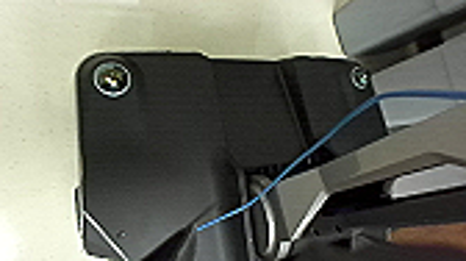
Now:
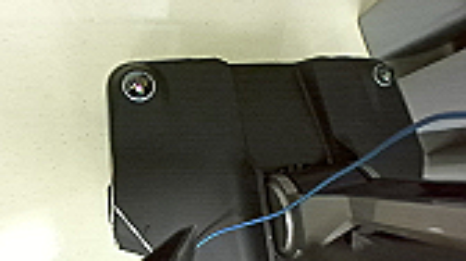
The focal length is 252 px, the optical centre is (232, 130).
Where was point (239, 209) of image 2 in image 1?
[220, 211]
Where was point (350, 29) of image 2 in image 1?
[326, 25]
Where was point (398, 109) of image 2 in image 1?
[372, 108]
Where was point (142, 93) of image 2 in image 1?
[117, 87]
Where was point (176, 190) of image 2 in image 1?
[153, 192]
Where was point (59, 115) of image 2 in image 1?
[17, 108]
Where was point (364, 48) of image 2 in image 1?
[339, 46]
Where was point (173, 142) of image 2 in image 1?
[149, 142]
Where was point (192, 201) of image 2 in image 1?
[171, 204]
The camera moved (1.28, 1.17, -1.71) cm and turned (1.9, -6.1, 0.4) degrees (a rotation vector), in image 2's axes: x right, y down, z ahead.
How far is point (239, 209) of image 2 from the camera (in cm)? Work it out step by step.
Match in image 1: (220, 211)
Lens distortion: small
Without the rotation = (220, 211) rotated by (-1.9, 6.1, -0.4) degrees = (247, 220)
Parallax in y = 220 - 209 = 11 px
Pixels from centre = 220 - 130 = 90 px
Depth = (focal length · move down - pixels from centre · move ahead) / parallax = (252 · 1.17 - 90 · (-1.71)) / 11 = (294.84 - (-153.9)) / 11 = 448.74 / 11 = 40.8 cm
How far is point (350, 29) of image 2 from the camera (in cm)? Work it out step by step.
Match in image 1: (326, 25)
Lens distortion: small
Without the rotation = (326, 25) rotated by (-1.9, 6.1, -0.4) degrees = (356, 29)
Parallax in x = 356 - 350 = 6 px, too small to triangulate
Depth ≈ 98.3 cm
